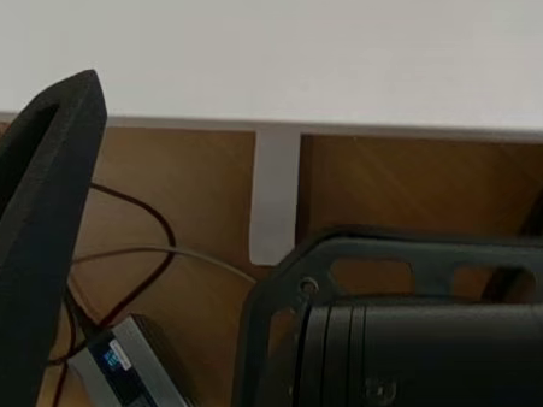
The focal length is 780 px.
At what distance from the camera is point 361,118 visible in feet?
1.091

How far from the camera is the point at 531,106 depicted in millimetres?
321

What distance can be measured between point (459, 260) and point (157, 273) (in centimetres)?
83.7

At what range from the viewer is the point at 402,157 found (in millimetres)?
1088

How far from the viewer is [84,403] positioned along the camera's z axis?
1.087 metres

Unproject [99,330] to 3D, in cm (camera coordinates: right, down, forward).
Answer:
(-22.8, 16.8, 109.8)

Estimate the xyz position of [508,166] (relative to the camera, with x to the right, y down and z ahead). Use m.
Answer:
(0.333, -0.051, 1.058)

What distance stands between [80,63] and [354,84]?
0.126 metres

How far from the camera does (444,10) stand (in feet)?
1.098

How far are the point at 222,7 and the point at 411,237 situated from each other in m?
0.135

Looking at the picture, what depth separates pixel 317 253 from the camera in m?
0.332

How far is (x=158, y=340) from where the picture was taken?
1.105 m

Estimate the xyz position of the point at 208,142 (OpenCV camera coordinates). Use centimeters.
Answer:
(-8.8, -9.1, 114.7)

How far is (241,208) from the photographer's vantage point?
112.0cm

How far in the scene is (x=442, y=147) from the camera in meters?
1.080

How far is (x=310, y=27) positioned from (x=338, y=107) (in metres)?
0.041
